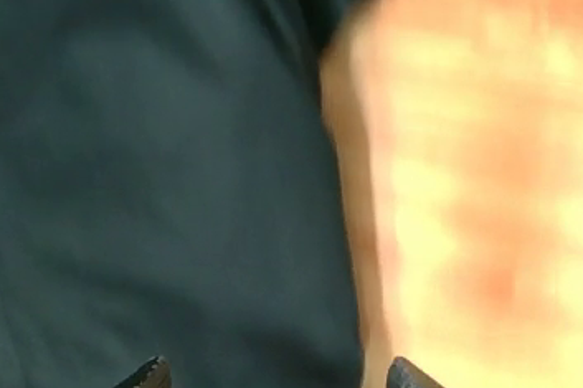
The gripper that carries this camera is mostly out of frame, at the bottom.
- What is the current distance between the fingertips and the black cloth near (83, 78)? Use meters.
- 0.201 meters
